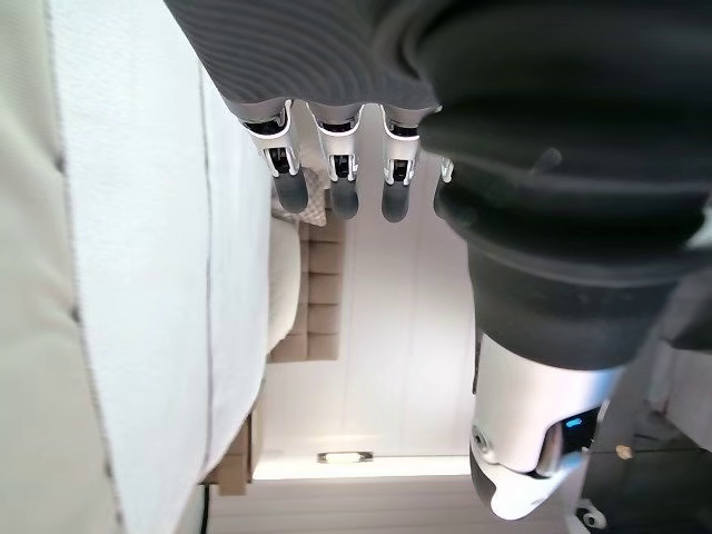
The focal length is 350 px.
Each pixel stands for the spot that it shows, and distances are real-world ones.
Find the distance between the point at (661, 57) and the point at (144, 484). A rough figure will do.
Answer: ~29 inches.
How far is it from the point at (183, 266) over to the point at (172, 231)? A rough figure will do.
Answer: ~3 inches.
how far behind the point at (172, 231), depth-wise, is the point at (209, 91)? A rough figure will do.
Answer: ~4 inches.
